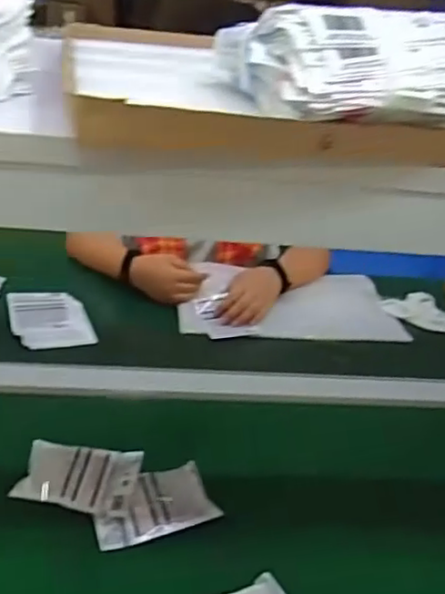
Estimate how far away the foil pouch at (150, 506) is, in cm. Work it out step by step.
Endpoints: (93, 523), (204, 487)
Real span ~ 13.4 cm
Apparent span = sqrt((204 - 93)**2 + (523 - 487)**2) = 117 px
Focal length ~ 630 px
Depth = focal length * real span / apparent span = 630 * 13.4 / 117 = 72.2 cm
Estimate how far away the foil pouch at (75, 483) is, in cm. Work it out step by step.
Endpoints: (19, 481), (132, 493)
Real span ~ 13.5 cm
Apparent span = sqrt((132 - 19)**2 + (493 - 481)**2) = 114 px
Depth = focal length * real span / apparent span = 630 * 13.5 / 114 = 74.6 cm
